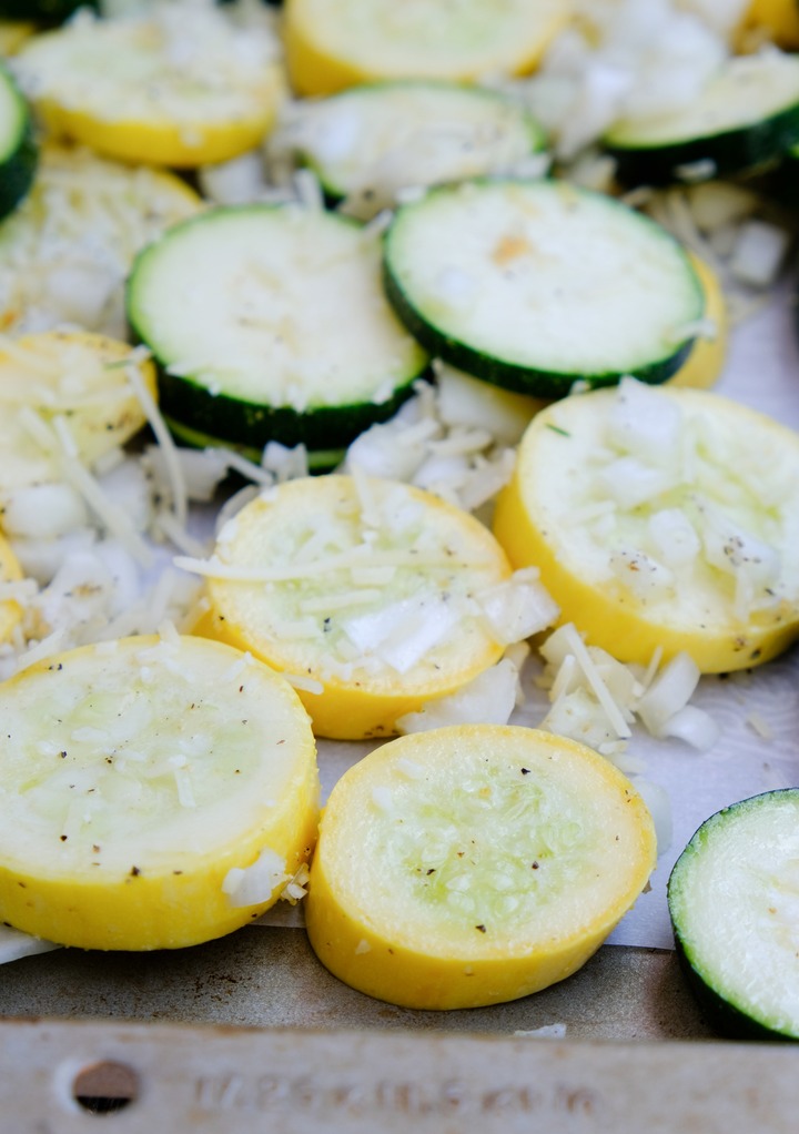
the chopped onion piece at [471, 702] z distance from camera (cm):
24.8
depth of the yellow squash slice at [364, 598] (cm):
24.9
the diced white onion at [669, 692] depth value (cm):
25.4
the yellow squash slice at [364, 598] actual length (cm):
4.9
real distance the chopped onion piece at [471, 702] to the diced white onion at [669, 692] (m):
0.028
